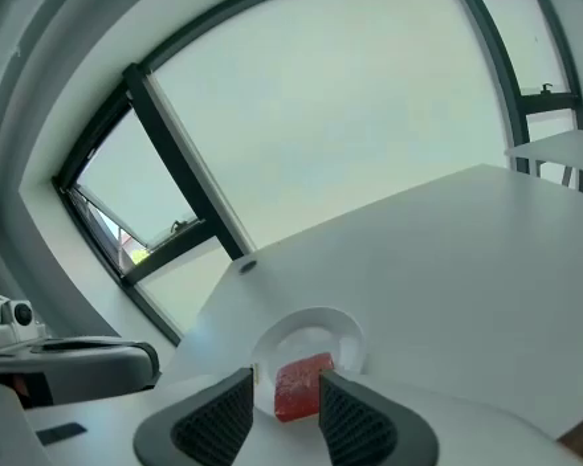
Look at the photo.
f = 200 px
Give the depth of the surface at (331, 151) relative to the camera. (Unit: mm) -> 891 millimeters
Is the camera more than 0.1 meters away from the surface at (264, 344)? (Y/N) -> Y
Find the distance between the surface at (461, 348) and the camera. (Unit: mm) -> 136 millimeters
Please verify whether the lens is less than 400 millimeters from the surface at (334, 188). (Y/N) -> N
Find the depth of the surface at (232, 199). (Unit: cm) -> 97.7 centimeters
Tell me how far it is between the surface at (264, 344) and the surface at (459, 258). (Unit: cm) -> 30.4 centimeters
